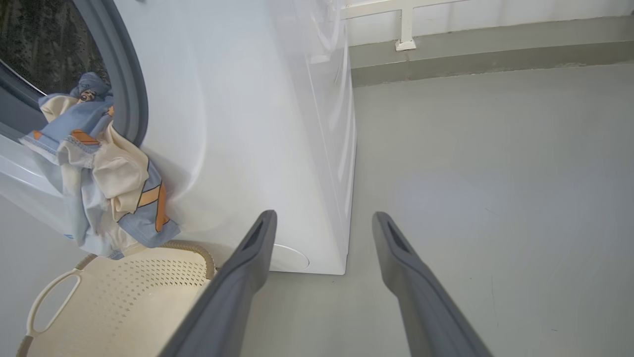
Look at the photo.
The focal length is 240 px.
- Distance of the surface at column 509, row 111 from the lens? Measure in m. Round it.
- It's 0.64 m away.
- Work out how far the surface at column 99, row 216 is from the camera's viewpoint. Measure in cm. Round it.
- It's 30 cm away.
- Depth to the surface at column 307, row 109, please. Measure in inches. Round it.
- Roughly 8 in from the viewpoint.
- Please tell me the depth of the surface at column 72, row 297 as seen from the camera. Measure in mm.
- The surface at column 72, row 297 sits about 380 mm away.
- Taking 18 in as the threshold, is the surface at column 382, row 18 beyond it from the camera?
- Yes.
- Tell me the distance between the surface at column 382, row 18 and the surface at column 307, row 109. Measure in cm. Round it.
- I get 86 cm.
